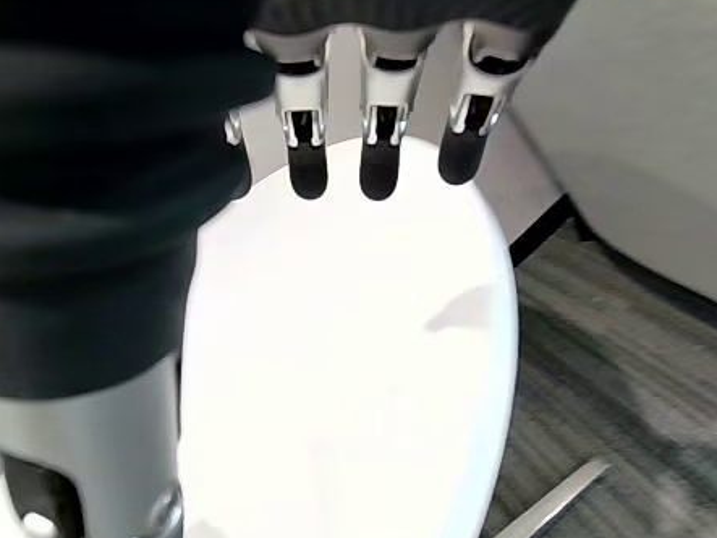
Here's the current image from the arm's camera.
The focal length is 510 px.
Measured from the camera, is point column 565, row 439 farther than point column 319, row 297? (yes/no)
=> yes
What depth would a depth sensor at the camera report for point column 481, row 203?
=> It's 28.9 centimeters away.
How far is point column 594, row 271 from me, looking through this camera?
=> Somewhere near 90.9 centimeters.
